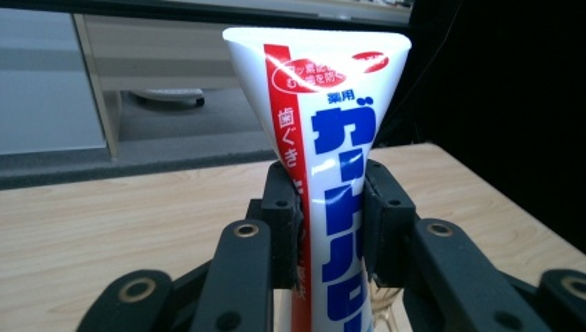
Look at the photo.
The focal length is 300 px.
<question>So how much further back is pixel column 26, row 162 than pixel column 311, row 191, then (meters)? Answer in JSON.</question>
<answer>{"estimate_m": 1.158}</answer>
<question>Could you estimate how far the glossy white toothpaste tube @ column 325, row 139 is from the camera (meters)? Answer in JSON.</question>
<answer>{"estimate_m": 0.083}</answer>
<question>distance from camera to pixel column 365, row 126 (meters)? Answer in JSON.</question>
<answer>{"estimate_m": 0.085}</answer>
